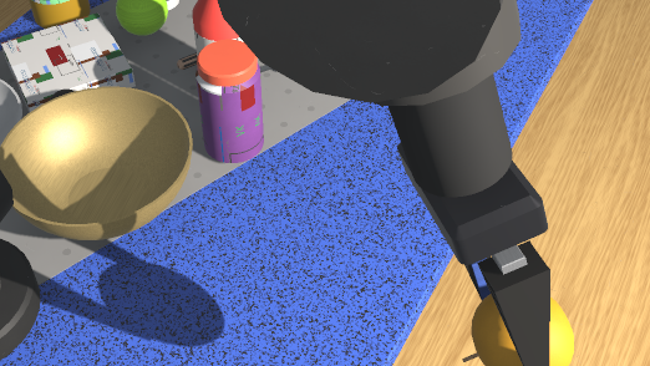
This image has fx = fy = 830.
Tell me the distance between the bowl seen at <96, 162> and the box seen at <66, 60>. 16.2 cm
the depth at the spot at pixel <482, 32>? 29.2 cm
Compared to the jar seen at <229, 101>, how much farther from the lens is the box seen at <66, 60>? 14.6 cm
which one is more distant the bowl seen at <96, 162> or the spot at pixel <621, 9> the spot at pixel <621, 9>
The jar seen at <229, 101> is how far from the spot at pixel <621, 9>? 179.2 cm
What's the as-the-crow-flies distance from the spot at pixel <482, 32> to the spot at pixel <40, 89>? 74.9 cm
